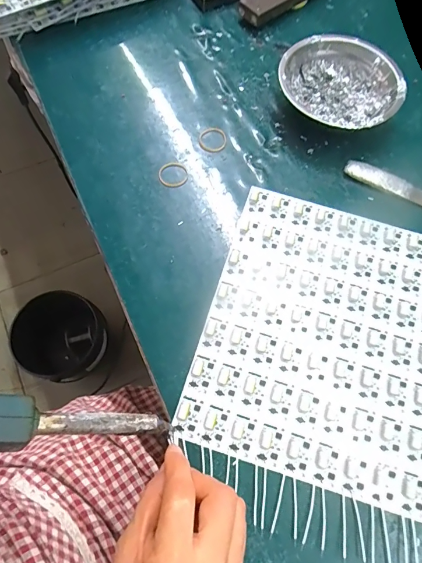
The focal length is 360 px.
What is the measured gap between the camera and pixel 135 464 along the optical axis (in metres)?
0.344

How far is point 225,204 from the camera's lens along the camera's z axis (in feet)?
1.191

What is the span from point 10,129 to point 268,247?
136.3cm

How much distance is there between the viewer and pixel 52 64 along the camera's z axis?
0.422 m

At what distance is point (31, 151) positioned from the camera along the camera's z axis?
130.2 centimetres

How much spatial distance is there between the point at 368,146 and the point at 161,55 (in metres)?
0.263

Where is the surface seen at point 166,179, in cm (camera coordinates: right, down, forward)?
(-4.5, -10.4, 37.0)

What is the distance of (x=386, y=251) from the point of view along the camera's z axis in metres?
0.348

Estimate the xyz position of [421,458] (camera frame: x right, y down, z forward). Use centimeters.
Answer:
(16.5, 13.9, 28.6)

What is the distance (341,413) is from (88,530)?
0.229 m

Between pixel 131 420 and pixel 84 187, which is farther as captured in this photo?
pixel 84 187

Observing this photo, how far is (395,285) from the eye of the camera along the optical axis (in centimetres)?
33.7

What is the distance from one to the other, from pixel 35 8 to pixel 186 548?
0.533 metres

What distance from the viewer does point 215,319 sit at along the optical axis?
0.318 metres

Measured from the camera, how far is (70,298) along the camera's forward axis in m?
0.910

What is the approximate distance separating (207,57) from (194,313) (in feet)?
1.048

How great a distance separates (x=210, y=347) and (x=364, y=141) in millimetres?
283

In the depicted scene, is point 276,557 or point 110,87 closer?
point 276,557

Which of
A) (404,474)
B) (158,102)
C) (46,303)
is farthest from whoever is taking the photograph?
(46,303)

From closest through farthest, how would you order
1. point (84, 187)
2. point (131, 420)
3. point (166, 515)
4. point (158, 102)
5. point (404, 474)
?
point (166, 515), point (131, 420), point (404, 474), point (84, 187), point (158, 102)

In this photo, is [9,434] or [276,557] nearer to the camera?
[9,434]

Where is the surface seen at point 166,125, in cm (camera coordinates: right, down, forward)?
(-4.8, -16.8, 39.2)

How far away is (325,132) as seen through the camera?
0.396 m
